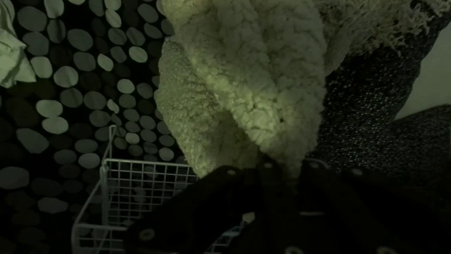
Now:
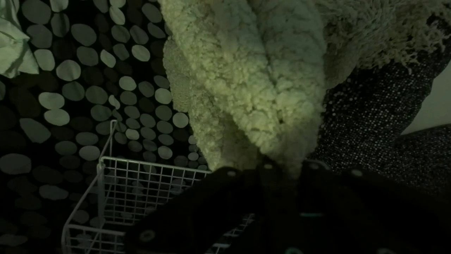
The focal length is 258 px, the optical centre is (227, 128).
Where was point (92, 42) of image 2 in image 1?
[89, 47]
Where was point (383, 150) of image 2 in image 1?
[381, 133]
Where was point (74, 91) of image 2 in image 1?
[72, 97]
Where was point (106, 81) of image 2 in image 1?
[104, 85]
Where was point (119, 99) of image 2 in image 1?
[118, 103]
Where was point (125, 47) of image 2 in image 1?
[123, 49]
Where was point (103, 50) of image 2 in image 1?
[100, 55]
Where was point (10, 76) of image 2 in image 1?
[7, 86]
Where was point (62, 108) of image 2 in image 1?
[60, 115]
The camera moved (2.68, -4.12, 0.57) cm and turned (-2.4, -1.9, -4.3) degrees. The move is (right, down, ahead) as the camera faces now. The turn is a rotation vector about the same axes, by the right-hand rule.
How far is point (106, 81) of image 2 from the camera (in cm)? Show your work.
Same point in image 1: (104, 85)
Lens distortion: small
Corrected for the turn = (104, 85) rotated by (2.4, 1.9, 4.3) degrees = (117, 66)
Parallax in y = 66 − 81 = -15 px
Pixels from centre = 66 − 128 = -62 px
Depth = (focal length × move down − pixels from centre × move ahead) ÷ parallax = (258 × (-4.12) − (-62) × 0.57) ÷ (-15) = (-1062.96 − (-35.34)) ÷ (-15) = -1027.62 ÷ (-15) = 68.5 cm
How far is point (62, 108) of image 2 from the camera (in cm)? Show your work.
Same point in image 1: (60, 115)
Lens distortion: small
Corrected for the turn = (60, 115) rotated by (2.4, 1.9, 4.3) degrees = (73, 93)
Parallax in y = 93 − 108 = -15 px
Pixels from centre = 93 − 128 = -35 px
Depth = (focal length × move down − pixels from centre × move ahead) ÷ parallax = (258 × (-4.12) − (-35) × 0.57) ÷ (-15) = (-1062.96 − (-19.95)) ÷ (-15) = -1043.01 ÷ (-15) = 69.5 cm
